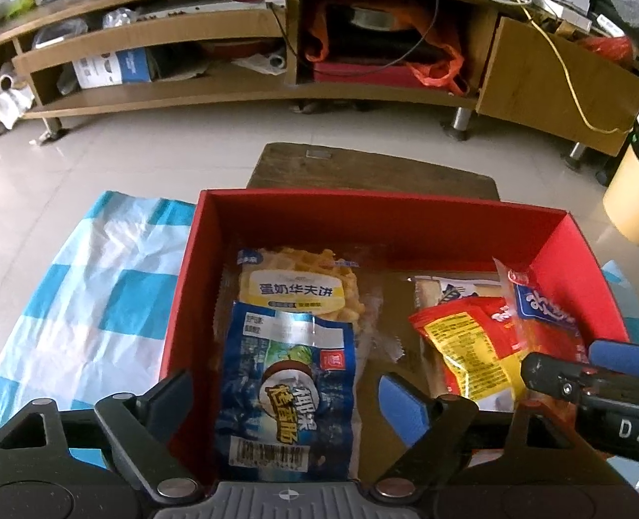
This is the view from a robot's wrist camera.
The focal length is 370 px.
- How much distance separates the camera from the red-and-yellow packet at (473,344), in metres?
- The camera is 0.204 m from the red-and-yellow packet at (473,344).
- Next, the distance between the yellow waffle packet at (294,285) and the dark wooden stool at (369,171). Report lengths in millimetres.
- The distance is about 218 mm.
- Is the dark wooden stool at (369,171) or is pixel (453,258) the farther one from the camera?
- It would be the dark wooden stool at (369,171).
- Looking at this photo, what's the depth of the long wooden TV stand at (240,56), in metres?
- The camera is 0.834 m from the long wooden TV stand at (240,56).
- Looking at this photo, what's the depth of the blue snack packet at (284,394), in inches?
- The depth is 6.8 in.
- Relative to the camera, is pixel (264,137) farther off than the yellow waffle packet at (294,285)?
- Yes
